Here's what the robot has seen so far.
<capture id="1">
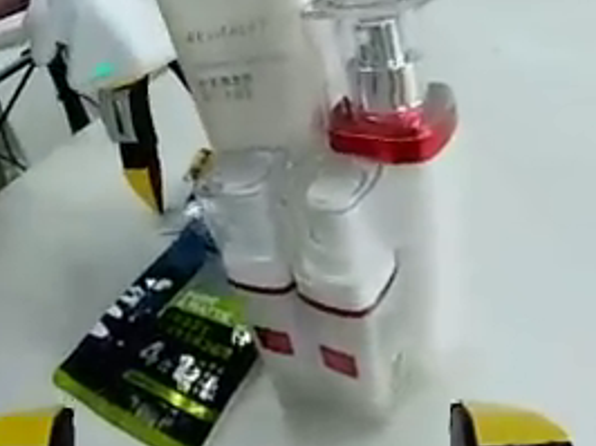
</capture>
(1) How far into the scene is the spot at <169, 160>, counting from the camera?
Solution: 445 millimeters
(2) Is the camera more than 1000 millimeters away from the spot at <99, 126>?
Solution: no
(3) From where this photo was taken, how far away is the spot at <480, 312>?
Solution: 229 millimeters
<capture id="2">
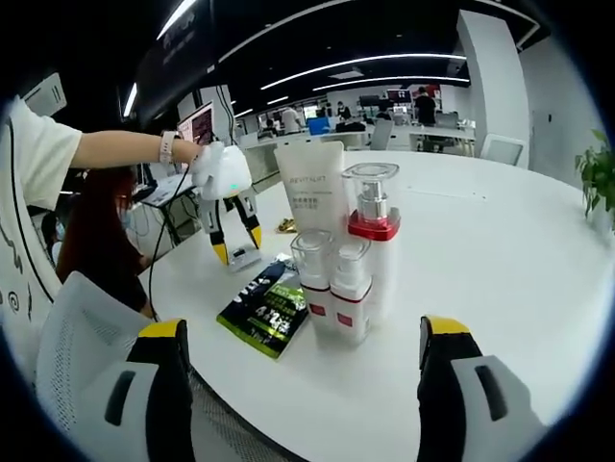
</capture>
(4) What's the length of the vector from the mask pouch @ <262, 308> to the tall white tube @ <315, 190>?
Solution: 175 millimeters
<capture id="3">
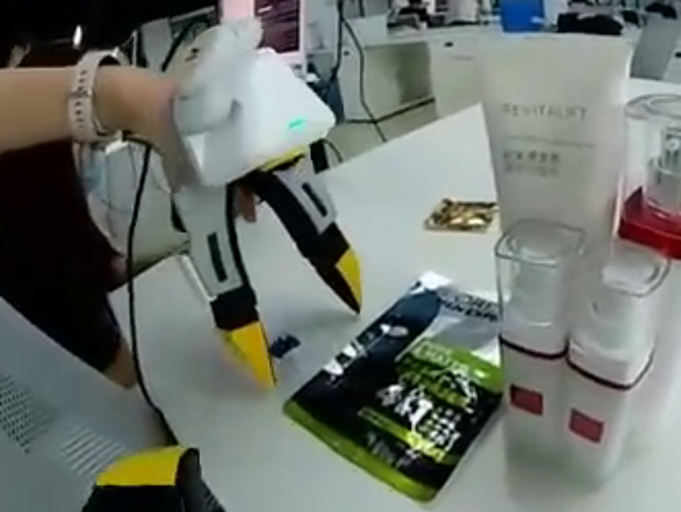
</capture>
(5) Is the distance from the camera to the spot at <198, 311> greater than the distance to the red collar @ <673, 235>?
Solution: yes
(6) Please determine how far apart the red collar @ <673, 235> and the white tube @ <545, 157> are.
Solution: 54 millimeters
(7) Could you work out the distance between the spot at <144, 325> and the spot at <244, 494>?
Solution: 237 millimeters
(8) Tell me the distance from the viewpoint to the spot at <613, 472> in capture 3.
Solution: 159 millimeters
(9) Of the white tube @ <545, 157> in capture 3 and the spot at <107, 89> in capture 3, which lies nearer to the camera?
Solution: the white tube @ <545, 157> in capture 3
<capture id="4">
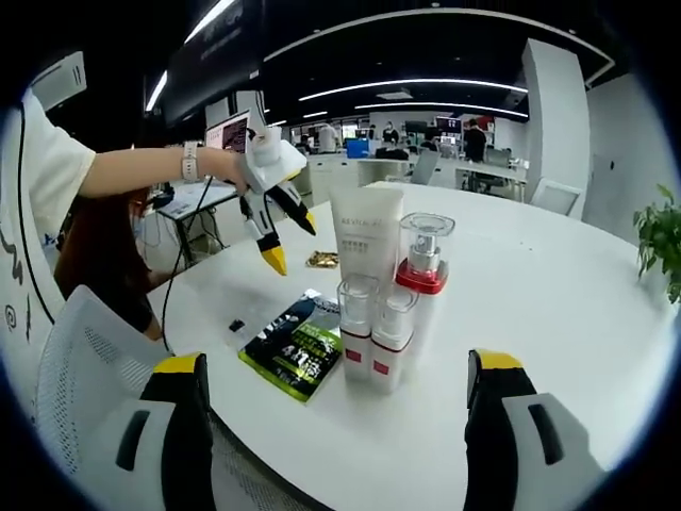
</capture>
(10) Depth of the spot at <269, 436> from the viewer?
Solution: 156 millimeters
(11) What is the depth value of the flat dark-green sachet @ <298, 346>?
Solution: 258 millimeters
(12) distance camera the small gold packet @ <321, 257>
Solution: 460 millimeters
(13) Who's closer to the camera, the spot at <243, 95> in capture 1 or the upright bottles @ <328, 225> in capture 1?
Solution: the upright bottles @ <328, 225> in capture 1
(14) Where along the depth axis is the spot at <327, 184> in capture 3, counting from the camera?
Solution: 590 millimeters
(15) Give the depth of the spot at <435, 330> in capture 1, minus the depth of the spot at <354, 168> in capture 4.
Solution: -2397 millimeters
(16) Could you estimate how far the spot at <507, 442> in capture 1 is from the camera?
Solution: 89 millimeters
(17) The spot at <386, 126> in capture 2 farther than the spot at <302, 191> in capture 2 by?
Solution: 1626 millimeters
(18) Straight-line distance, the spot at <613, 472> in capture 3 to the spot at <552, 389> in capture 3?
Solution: 71 millimeters
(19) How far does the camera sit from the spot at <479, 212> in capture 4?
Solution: 667 millimeters
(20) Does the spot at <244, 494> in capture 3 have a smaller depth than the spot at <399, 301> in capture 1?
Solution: no
